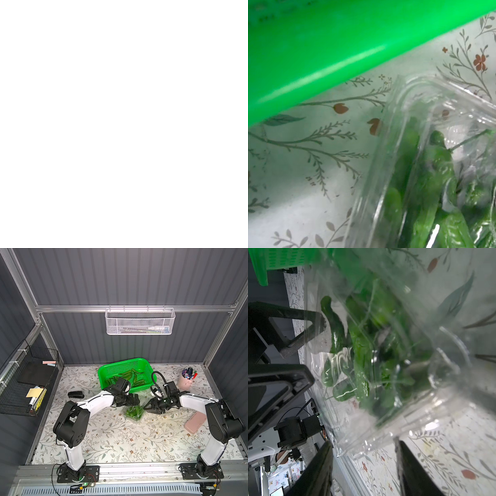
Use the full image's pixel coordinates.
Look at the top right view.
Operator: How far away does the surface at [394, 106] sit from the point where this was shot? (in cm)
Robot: Roughly 15.5cm
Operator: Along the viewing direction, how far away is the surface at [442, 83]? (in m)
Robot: Roughly 0.162m
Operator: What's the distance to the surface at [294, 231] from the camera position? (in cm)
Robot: Roughly 14.4cm
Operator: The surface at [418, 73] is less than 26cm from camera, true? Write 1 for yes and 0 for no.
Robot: 1
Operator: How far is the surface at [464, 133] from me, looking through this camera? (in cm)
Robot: Roughly 16.5cm
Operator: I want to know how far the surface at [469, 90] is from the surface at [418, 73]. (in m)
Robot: Roughly 0.044m
